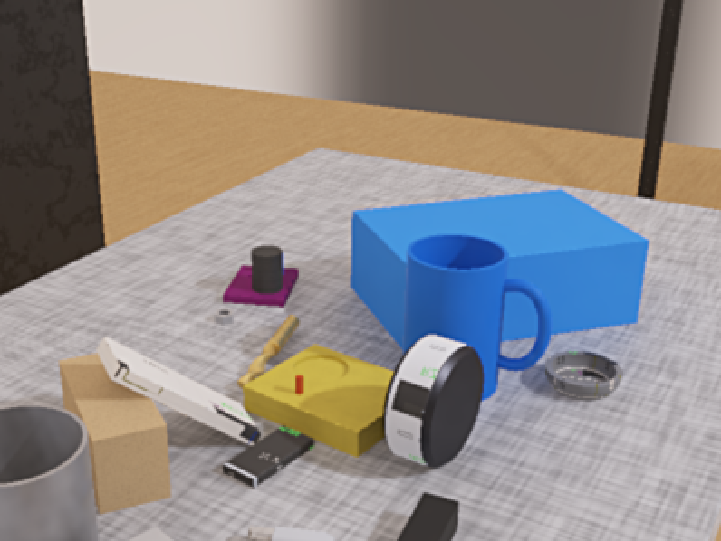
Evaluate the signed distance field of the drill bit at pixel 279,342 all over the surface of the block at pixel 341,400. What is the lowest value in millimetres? 10 millimetres
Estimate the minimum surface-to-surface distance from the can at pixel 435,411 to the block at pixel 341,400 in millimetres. 18 millimetres
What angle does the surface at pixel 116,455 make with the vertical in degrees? 0 degrees
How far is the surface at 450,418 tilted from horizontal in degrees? 90 degrees
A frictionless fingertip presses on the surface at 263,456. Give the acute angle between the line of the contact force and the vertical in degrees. 0 degrees
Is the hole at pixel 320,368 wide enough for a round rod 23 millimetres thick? Yes
